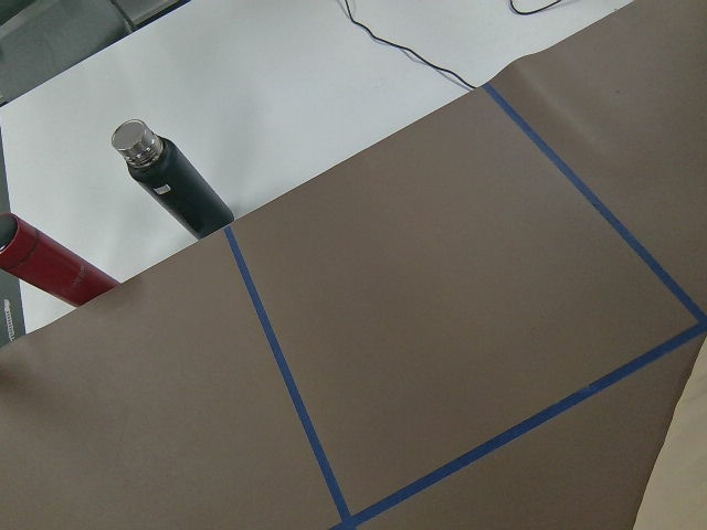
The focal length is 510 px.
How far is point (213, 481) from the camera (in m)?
0.548
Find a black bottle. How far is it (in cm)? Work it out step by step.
Location: (158, 165)
Edges: (153, 196), (188, 161)
Span in pixels = sqrt((188 - 153)^2 + (196 - 161)^2) = 49 px
True span ≈ 6.5 cm
Depth = focal length * true span / span in pixels = 510 * 6.5 / 49 = 67.7 cm
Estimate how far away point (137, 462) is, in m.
0.577
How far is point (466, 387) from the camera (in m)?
0.529
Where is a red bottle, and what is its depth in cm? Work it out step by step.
Location: (30, 254)
Edges: (35, 286), (61, 245)
Span in pixels = sqrt((61 - 35)^2 + (286 - 245)^2) = 49 px
True span ≈ 6.0 cm
Depth = focal length * true span / span in pixels = 510 * 6.0 / 49 = 62.4 cm
